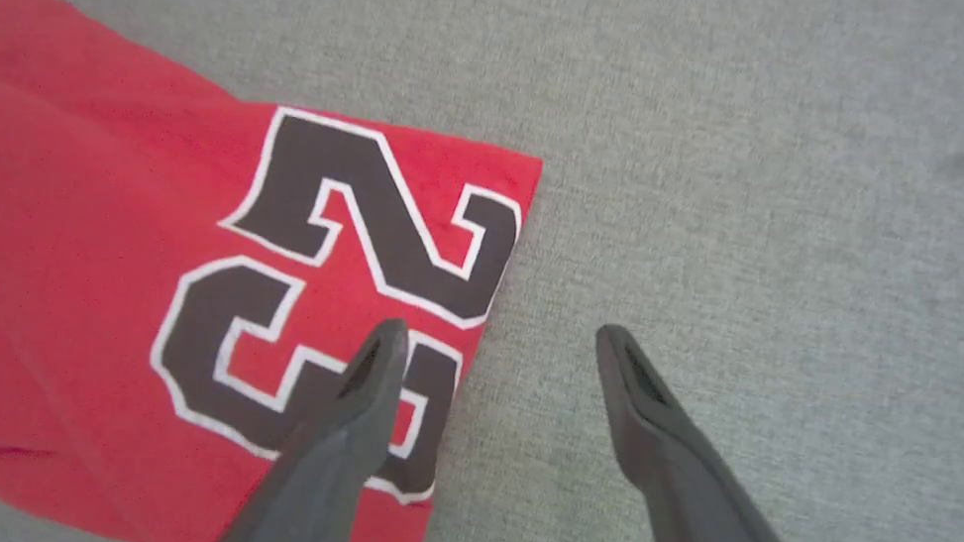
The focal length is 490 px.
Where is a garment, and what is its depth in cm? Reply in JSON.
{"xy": [45, 283], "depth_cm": 14.0}
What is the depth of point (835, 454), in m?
0.139
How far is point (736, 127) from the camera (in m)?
0.156
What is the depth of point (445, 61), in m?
0.167
